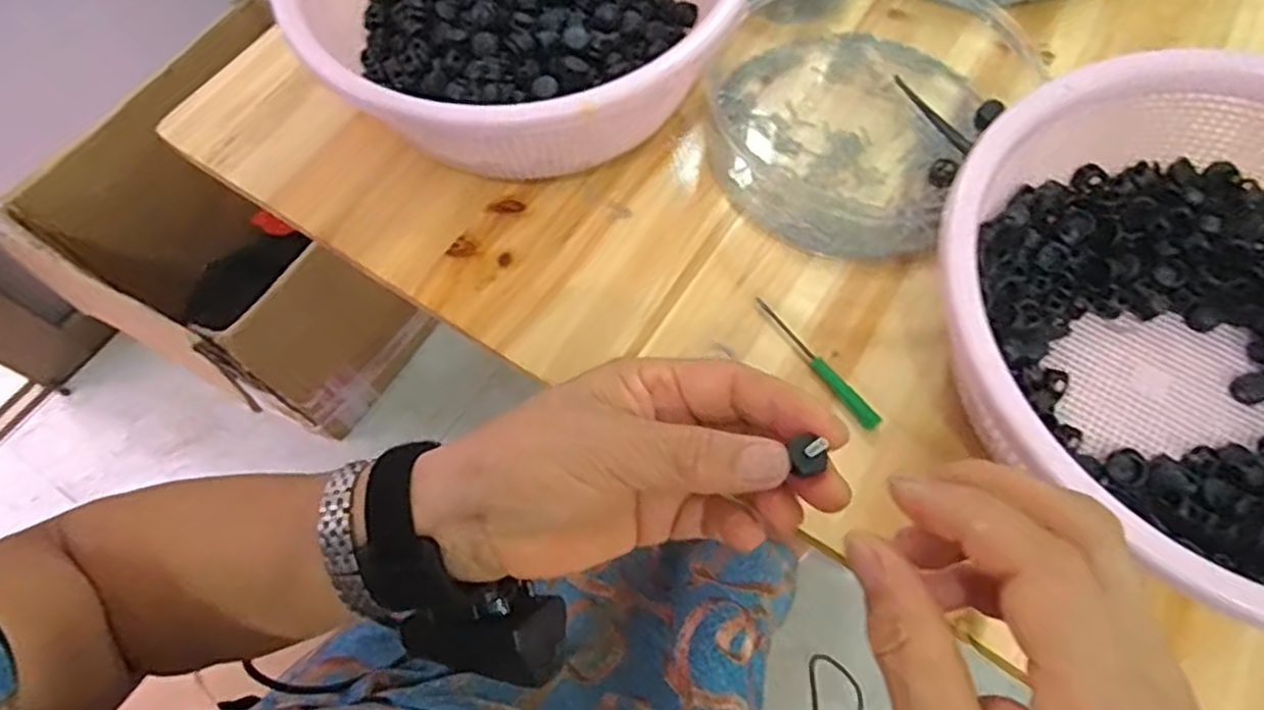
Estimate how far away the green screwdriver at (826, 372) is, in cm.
40.7
